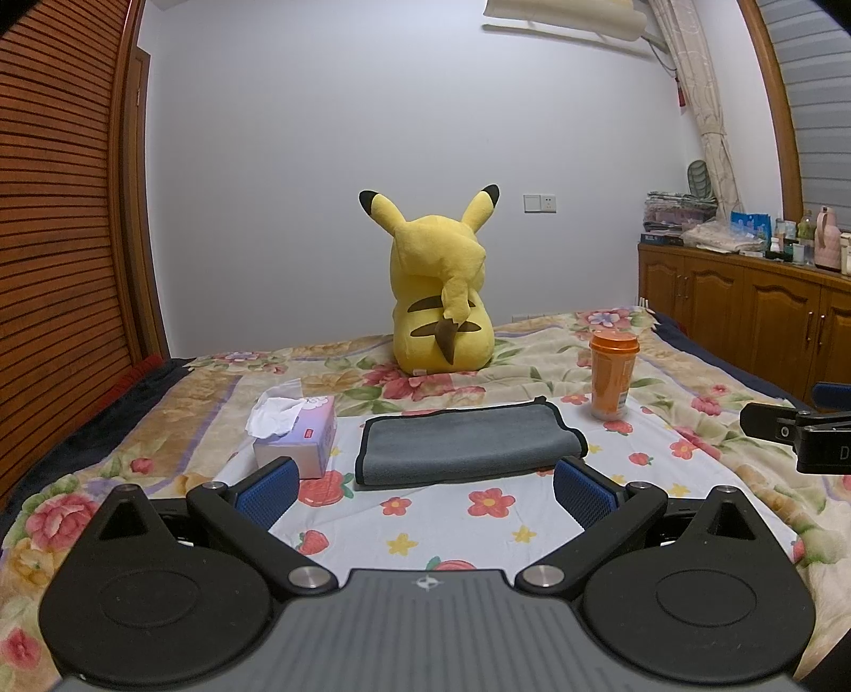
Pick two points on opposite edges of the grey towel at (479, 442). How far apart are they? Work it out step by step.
Physical size ≈ 30.4 cm
Opposite edges: (357, 457), (578, 430)
Size in pixels = sqrt((578 - 357)^2 + (457 - 430)^2) = 223 px
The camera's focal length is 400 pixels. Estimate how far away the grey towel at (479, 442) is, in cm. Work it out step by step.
Distance from the camera = focal length * physical size / size in pixels = 400 * 30.4 / 223 = 54.5 cm
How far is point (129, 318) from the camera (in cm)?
79.5
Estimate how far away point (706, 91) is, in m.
1.26
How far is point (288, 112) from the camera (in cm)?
152.2
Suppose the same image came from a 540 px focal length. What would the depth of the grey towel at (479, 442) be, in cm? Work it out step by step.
Distance from the camera = focal length * physical size / size in pixels = 540 * 30.4 / 223 = 73.6 cm
